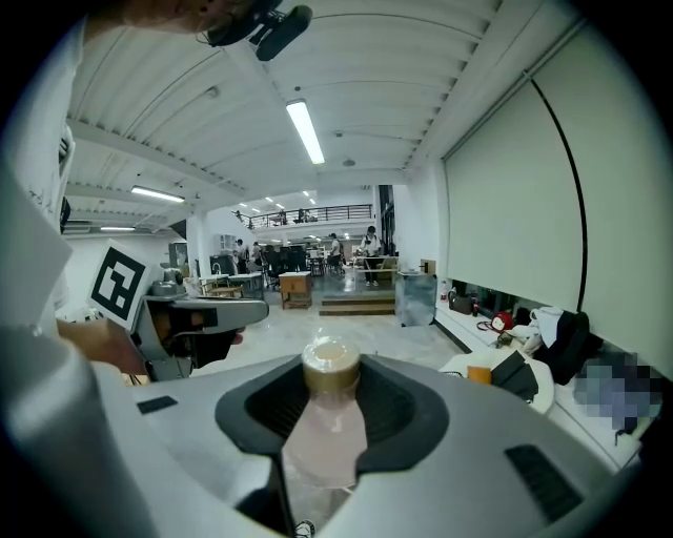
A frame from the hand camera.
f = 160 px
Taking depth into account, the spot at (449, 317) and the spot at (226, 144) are 388.4 cm apart.
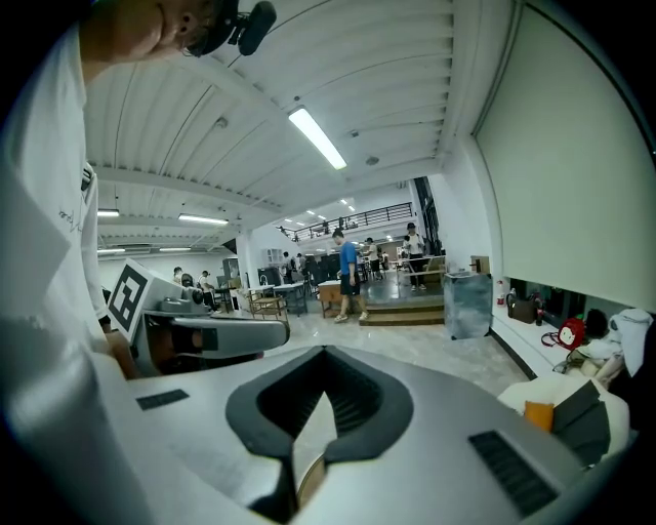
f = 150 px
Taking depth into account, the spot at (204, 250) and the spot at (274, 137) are 518.4 cm apart.
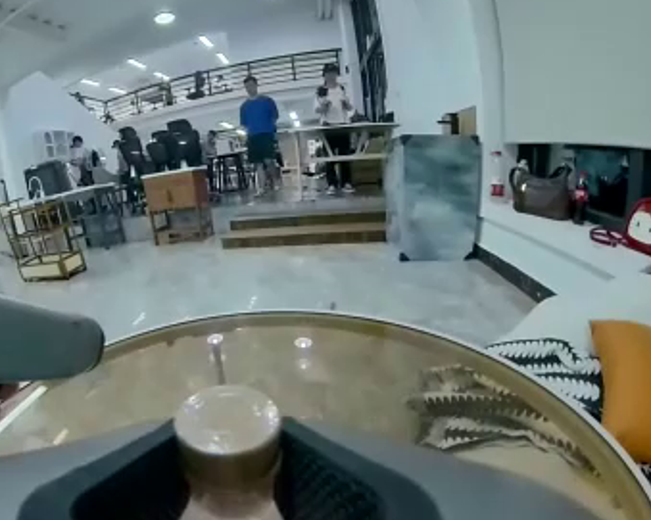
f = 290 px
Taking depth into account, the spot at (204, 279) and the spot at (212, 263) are 29.9 cm apart.
